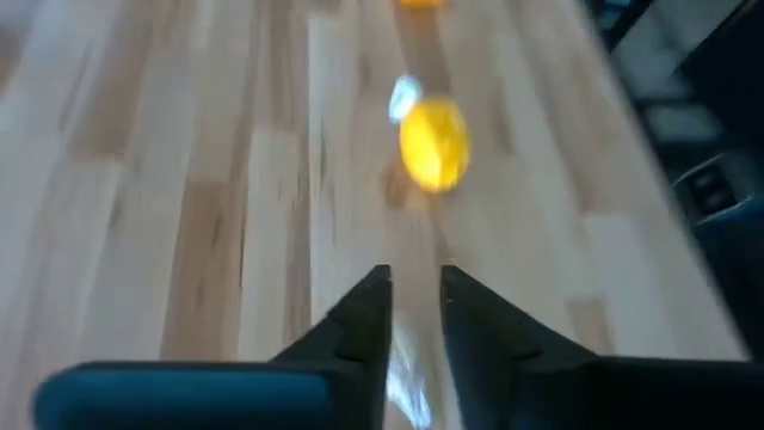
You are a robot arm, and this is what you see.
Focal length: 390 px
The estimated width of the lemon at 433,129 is 50 mm.
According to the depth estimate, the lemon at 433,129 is 274 mm from the camera.
